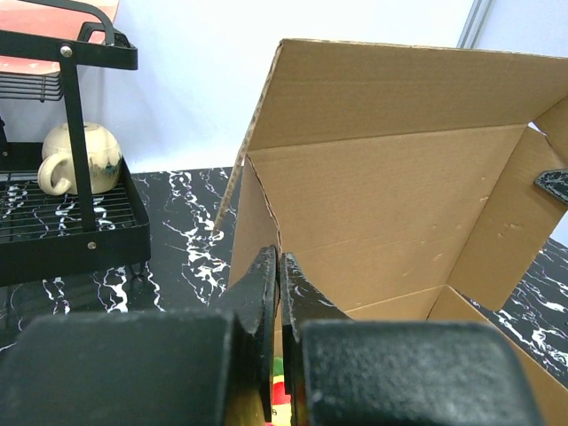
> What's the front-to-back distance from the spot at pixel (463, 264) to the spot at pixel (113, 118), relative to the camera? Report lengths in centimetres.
21.6cm
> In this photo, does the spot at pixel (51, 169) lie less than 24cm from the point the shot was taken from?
no
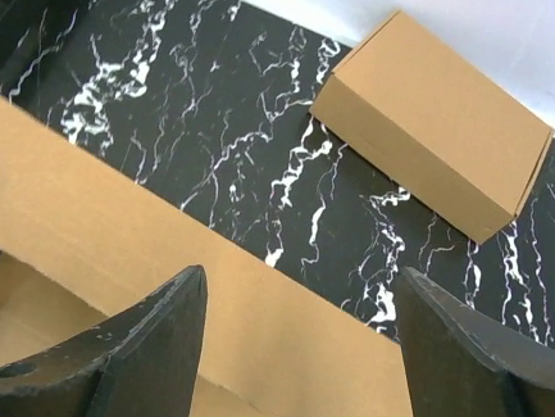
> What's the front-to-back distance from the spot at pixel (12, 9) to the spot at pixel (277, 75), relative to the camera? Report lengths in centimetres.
15.1cm
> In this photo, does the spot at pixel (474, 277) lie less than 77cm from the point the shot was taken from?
yes
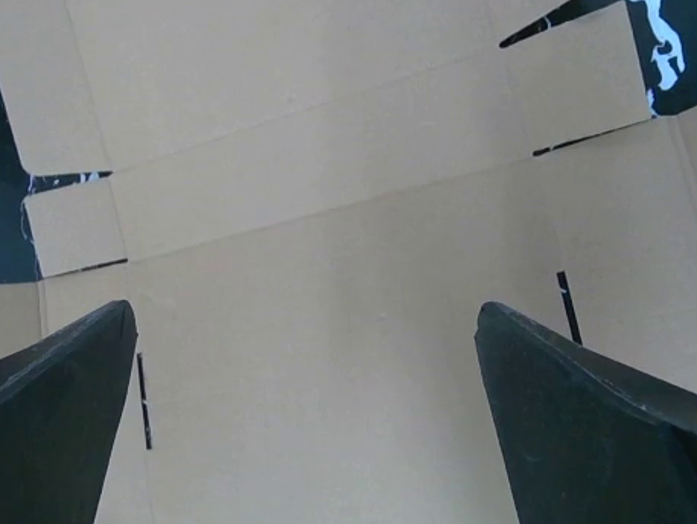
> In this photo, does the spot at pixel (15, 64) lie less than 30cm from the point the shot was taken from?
no
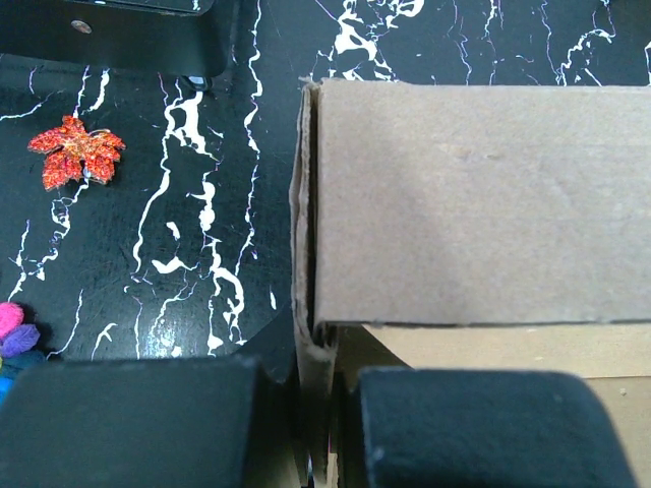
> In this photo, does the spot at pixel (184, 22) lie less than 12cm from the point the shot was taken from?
no
